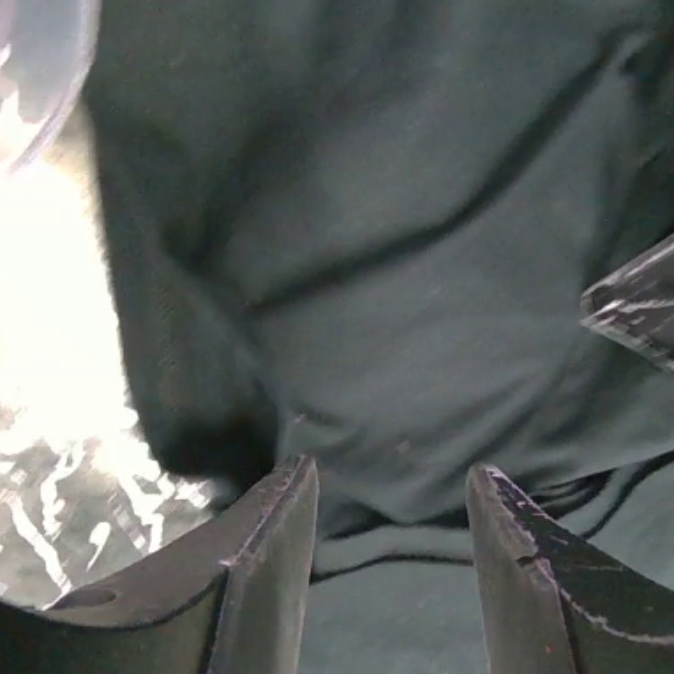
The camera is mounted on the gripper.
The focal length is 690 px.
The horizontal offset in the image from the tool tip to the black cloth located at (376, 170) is 0.006 m left.
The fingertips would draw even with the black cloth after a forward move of 0.093 m.
